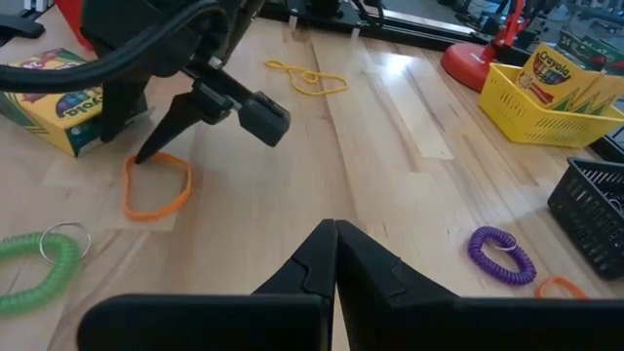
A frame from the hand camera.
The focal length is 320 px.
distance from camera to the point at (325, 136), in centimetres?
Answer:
Around 32.4 cm
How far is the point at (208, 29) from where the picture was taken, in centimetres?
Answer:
Around 16.3 cm
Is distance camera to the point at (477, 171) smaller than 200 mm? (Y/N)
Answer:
N
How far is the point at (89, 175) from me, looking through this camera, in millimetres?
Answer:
Around 229 mm
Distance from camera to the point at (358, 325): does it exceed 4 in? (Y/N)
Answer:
N
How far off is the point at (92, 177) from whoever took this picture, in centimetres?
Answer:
Around 22.8 cm
